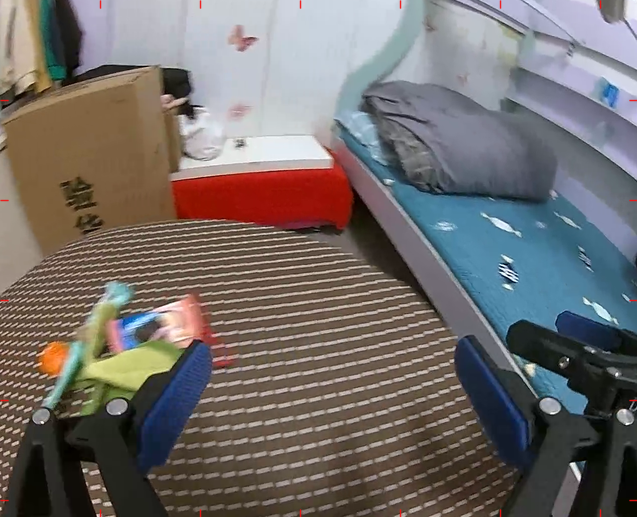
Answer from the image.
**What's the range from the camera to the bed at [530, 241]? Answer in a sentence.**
The estimated depth of the bed at [530, 241] from the camera is 948 mm.

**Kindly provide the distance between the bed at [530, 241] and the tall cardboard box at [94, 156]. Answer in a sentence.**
The bed at [530, 241] and the tall cardboard box at [94, 156] sit about 1421 mm from each other.

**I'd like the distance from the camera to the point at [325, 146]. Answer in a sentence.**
From the viewpoint of this photo, the point at [325, 146] is 1570 mm away.

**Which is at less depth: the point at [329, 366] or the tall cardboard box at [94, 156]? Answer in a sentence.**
Out of the point at [329, 366] and the tall cardboard box at [94, 156], closest to the camera is the point at [329, 366].

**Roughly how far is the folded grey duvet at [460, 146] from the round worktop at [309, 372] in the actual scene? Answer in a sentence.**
Going straight from the folded grey duvet at [460, 146] to the round worktop at [309, 372] covers 1060 mm.

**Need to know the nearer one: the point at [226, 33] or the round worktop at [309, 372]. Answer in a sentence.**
In this photo, of the point at [226, 33] and the round worktop at [309, 372], the one closer to the camera is the round worktop at [309, 372].

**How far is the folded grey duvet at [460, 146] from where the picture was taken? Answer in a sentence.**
The camera depth at the folded grey duvet at [460, 146] is 1004 mm.

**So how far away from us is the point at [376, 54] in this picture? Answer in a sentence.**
Seen from the camera, the point at [376, 54] lies at a depth of 1272 mm.

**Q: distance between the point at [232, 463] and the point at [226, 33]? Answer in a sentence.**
As the crow flies, the point at [232, 463] to the point at [226, 33] is 1457 mm.

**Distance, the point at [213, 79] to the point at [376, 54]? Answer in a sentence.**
From the point at [213, 79] to the point at [376, 54] it is 798 mm.

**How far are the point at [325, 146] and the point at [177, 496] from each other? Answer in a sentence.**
The segment joining the point at [325, 146] and the point at [177, 496] has a length of 1618 mm.

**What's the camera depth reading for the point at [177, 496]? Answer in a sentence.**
The estimated depth of the point at [177, 496] from the camera is 147 mm.

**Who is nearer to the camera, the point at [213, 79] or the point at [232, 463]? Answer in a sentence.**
Of the two, the point at [213, 79] and the point at [232, 463], the one nearest the camera is the point at [232, 463].

